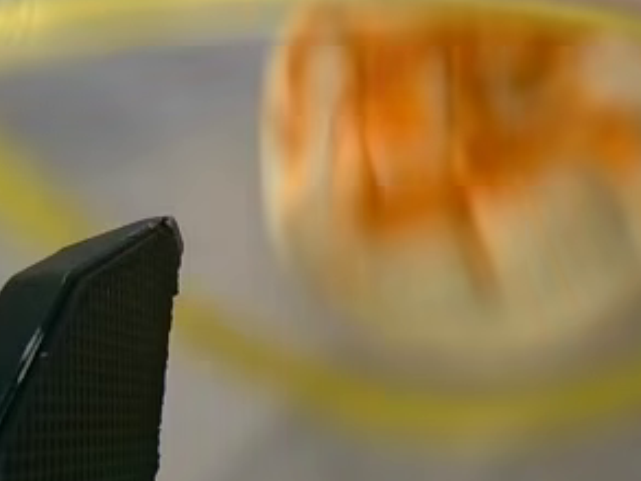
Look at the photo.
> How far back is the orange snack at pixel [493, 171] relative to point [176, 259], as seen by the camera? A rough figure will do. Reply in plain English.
In this image, the orange snack at pixel [493, 171] is behind point [176, 259] by roughly 5 cm.
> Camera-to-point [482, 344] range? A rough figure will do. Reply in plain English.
The depth of point [482, 344] is 15 cm.
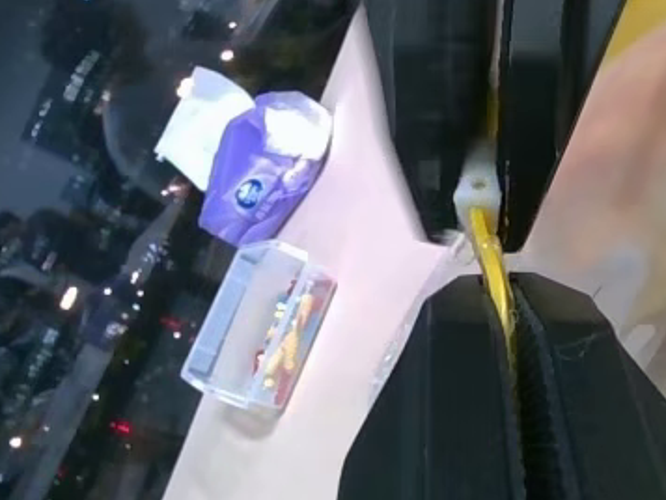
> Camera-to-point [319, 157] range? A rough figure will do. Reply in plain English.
The depth of point [319, 157] is 60 cm.
